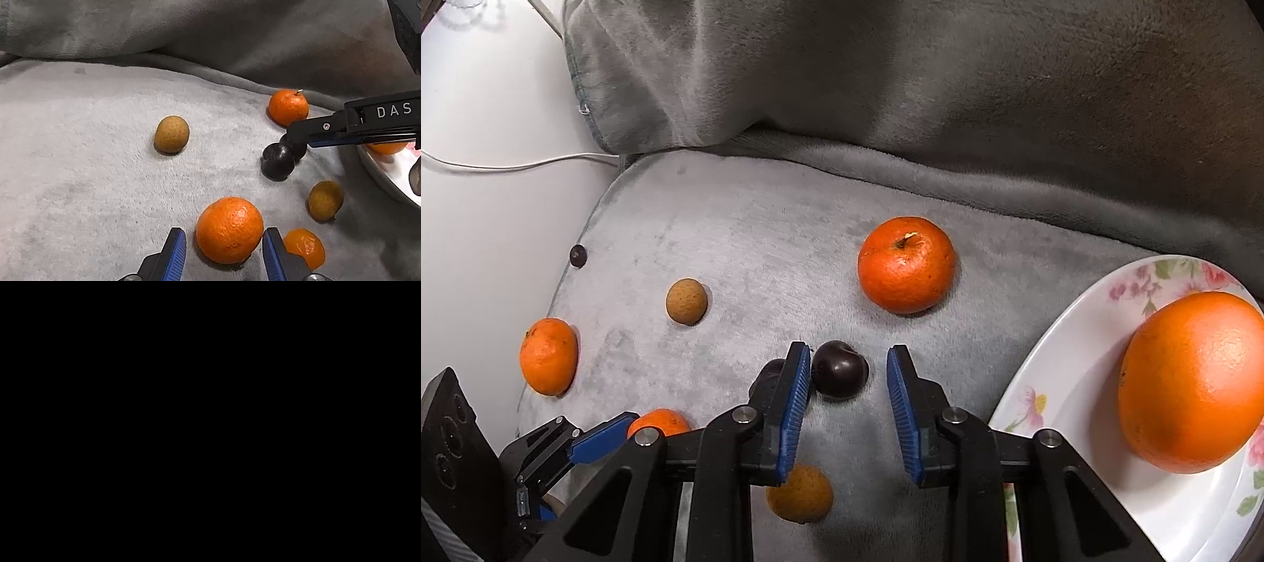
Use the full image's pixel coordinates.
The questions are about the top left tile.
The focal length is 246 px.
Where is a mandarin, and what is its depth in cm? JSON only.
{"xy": [229, 229], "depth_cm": 11.5}
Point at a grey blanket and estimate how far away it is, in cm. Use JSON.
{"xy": [70, 145], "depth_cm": 15.0}
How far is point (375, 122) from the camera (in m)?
0.114
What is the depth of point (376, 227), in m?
0.184
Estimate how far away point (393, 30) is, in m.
0.217
